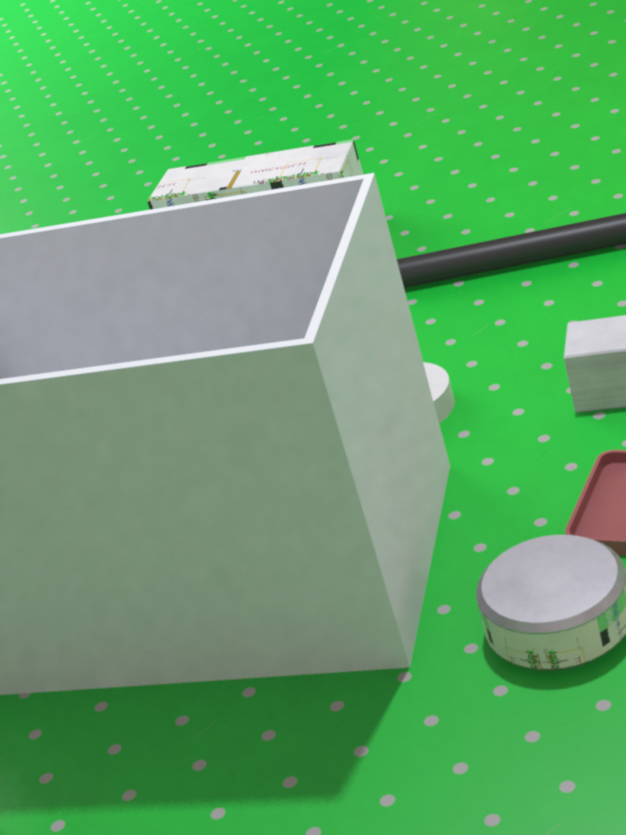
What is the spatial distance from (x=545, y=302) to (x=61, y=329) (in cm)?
38.9

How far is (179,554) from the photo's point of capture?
0.887 metres

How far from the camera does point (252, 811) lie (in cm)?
83.8

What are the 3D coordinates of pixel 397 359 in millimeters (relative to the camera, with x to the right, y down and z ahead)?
(51, -36, 957)

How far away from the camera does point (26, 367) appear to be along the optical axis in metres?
1.079

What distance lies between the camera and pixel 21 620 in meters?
0.940

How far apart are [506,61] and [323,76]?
227 millimetres

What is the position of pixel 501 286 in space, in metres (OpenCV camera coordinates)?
(0.152, -0.105, 1.261)

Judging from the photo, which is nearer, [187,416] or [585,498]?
[187,416]

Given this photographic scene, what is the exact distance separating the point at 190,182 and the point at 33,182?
1.261 ft

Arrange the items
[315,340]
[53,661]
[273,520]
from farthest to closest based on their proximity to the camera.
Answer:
[53,661], [273,520], [315,340]

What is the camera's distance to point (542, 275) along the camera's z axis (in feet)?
4.131

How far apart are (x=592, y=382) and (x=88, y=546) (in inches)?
14.61

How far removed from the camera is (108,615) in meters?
0.924

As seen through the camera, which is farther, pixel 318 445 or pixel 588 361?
pixel 588 361

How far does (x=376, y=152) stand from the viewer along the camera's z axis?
156.5 centimetres

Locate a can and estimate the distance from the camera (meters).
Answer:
[553, 602], 0.863 meters

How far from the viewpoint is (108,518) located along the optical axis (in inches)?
34.73
